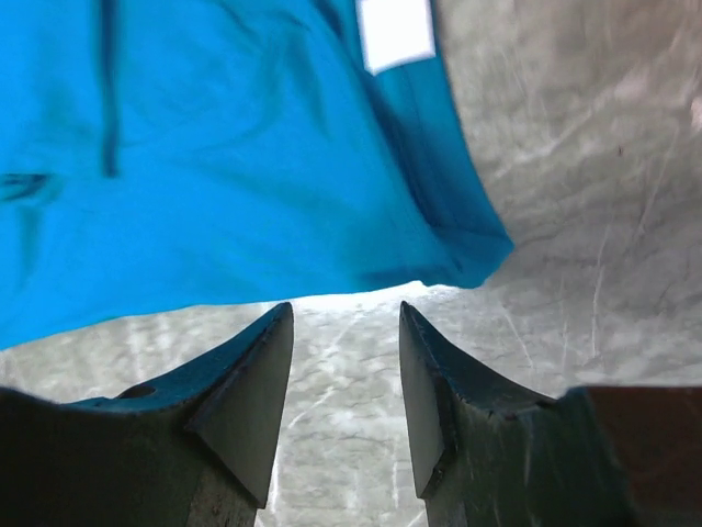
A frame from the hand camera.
<question>Need depth of the spot at pixel (474, 259) from the camera. Answer in inches. Round it. Just the number.</question>
<answer>6</answer>
<question>Which is the far one, the spot at pixel (260, 492) or the white label located at (395, 31)?</question>
<answer>white label located at (395, 31)</answer>
<question>Find the distance between the spot at pixel (586, 163) and the camera. Answer in inches. Round it. Just the number.</question>
<answer>6</answer>
<question>Which is farther out, the spot at pixel (294, 70) or the spot at pixel (69, 250)?</question>
<answer>spot at pixel (69, 250)</answer>
<question>Compute the depth of the spot at pixel (182, 97) in camera coordinates. Answer in inches. Round it. Just the number.</question>
<answer>8</answer>
<question>The white label located at (395, 31) from the spot at pixel (387, 370), distance, in inches? Round it. Just the number.</question>
<answer>6</answer>
<question>Tell me the distance from the camera to the spot at pixel (387, 370). Answer in inches. Round it. Just the number.</question>
<answer>8</answer>
